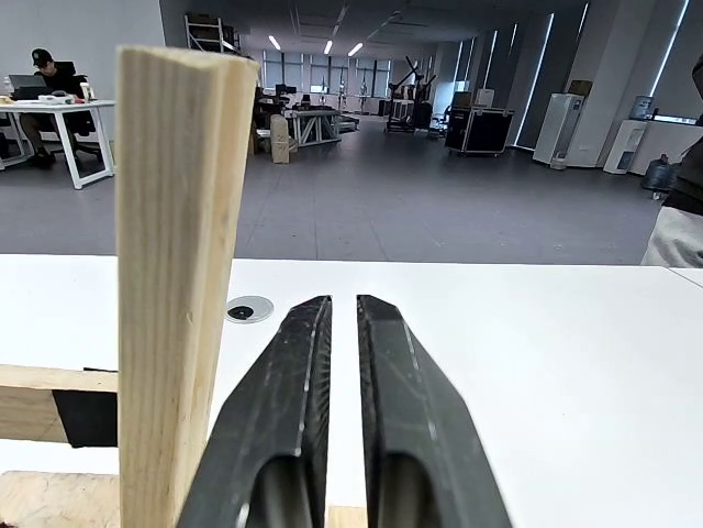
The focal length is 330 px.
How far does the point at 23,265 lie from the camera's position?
43.6 centimetres

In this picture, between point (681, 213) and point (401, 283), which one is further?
point (681, 213)

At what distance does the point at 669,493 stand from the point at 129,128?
1.223 ft

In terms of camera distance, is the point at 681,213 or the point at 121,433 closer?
the point at 121,433

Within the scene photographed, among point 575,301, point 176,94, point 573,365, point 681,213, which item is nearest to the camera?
point 176,94

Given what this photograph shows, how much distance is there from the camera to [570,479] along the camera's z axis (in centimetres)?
24.3

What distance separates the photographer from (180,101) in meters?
0.064

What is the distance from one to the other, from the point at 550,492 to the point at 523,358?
5.62 inches

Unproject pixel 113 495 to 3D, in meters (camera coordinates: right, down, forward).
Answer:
(-0.131, 0.118, 0.187)

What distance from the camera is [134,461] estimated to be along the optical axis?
10.4 cm

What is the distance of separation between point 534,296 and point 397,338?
1.507ft

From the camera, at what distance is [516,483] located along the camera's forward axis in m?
0.237

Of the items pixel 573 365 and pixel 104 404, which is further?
pixel 573 365

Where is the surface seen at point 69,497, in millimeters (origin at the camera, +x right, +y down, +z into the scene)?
(-155, 118, 184)

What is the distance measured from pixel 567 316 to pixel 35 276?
0.672 meters

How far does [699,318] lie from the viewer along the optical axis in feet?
1.459

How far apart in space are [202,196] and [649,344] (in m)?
0.505

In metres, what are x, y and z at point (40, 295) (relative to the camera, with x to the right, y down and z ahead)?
(-0.355, 0.010, 0.385)

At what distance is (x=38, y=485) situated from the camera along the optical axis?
18.7 centimetres

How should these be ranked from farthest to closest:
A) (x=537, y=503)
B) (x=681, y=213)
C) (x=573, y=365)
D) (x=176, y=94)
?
(x=681, y=213)
(x=573, y=365)
(x=537, y=503)
(x=176, y=94)

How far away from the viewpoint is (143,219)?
0.074 m

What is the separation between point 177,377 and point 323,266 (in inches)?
16.13

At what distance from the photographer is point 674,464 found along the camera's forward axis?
25.6cm
